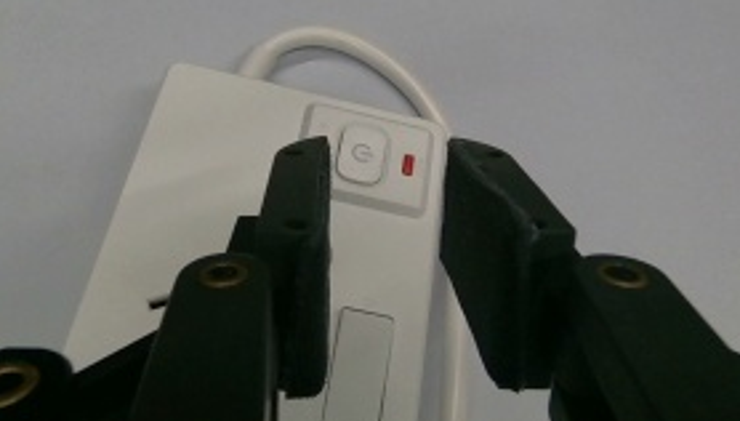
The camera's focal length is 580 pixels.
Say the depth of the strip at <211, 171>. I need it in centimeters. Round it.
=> About 16cm
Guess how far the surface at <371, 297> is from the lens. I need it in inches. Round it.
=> About 6in
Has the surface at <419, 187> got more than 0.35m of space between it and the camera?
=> No
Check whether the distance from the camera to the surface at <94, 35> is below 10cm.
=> No
